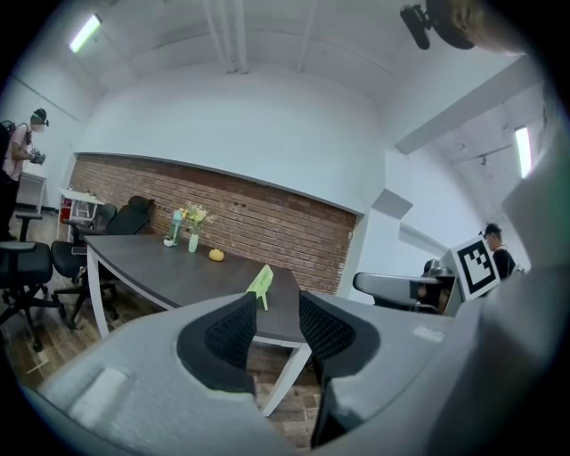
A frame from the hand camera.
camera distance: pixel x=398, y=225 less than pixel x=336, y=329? no
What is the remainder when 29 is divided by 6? The remainder is 5.
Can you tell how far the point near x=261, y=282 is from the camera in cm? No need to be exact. about 51 cm
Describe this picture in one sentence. A wide-angle view past a gripper's black-tipped fingers shows a dark table with flowers and a light green object on it, in a room with white walls, a brick section and office chairs.
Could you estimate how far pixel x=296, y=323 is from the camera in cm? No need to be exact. about 43 cm
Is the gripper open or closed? It is open.
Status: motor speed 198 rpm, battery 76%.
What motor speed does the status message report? The motor speed is reported as 198 rpm.
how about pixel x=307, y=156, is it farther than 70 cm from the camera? yes
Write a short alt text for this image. Fisheye view from a gripper facing a dark table in a room with a brick wall.
